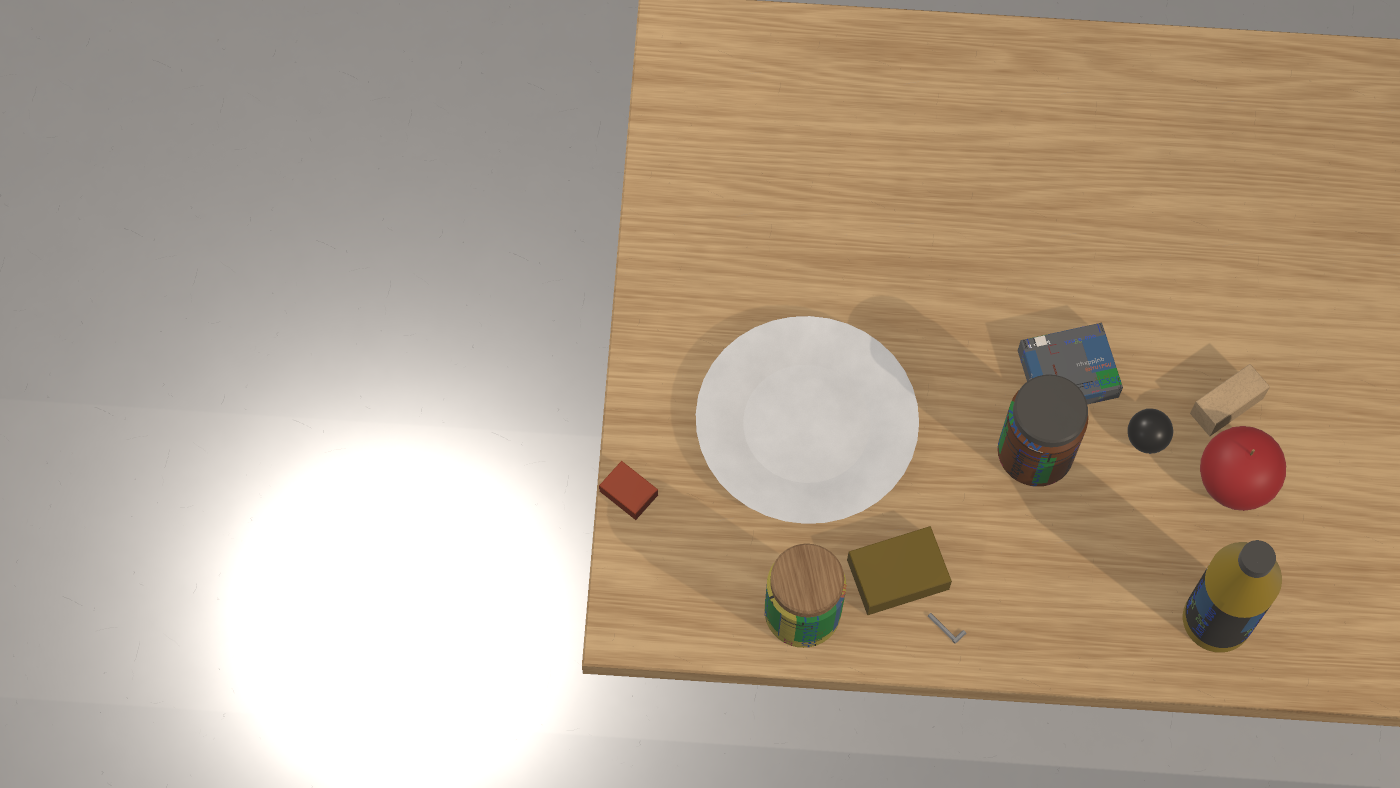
- Estimate depth: the block at (628, 490). (Unit: centimeters) A rough figure will do. Don't use digits.
- two hundred thirty-eight centimetres
- Estimate depth: the box at (1229, 400). (Unit: centimeters) A rough figure will do. Don't use digits.
- two hundred forty centimetres
- Estimate depth: the jar at (805, 595). (Unit: centimeters) A rough figure will do. Don't use digits.
- two hundred twenty-five centimetres
